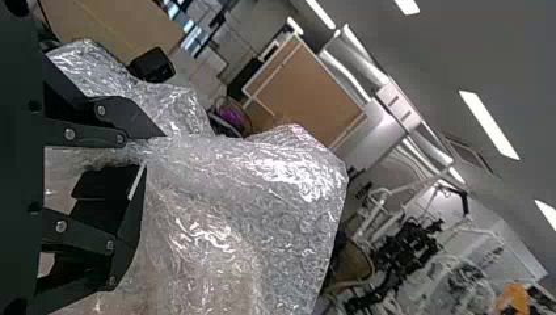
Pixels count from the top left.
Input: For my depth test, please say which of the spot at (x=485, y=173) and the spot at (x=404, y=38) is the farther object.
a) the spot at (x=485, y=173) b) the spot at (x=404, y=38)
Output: a
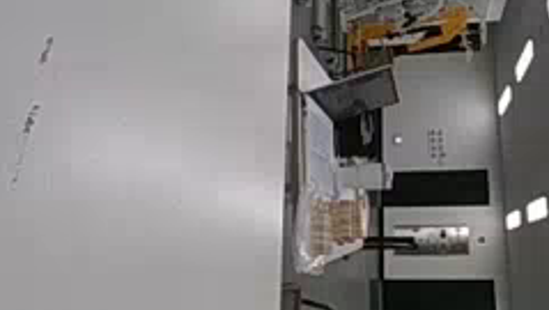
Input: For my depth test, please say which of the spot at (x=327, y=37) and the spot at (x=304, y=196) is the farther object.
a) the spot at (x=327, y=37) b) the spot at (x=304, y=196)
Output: a
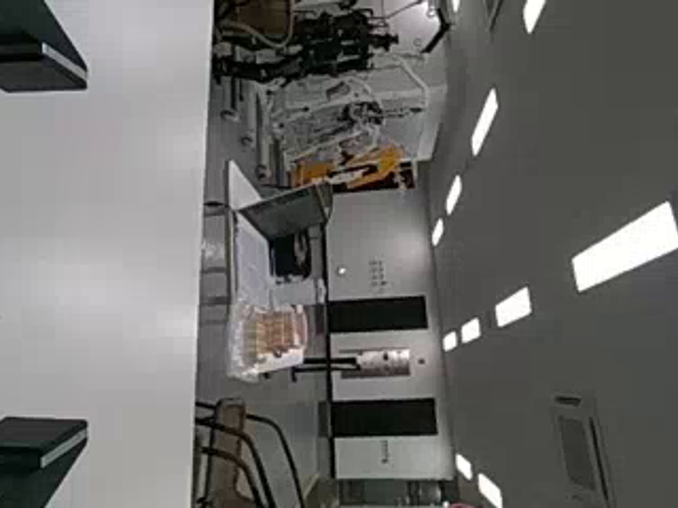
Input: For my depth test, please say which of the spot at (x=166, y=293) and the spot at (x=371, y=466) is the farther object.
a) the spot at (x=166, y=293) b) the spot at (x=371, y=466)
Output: b
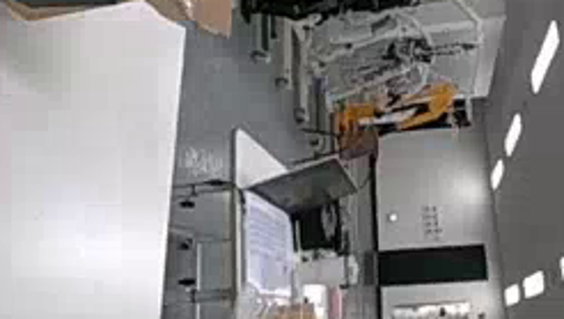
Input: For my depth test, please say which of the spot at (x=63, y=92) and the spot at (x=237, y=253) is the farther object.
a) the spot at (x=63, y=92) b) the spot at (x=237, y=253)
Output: b
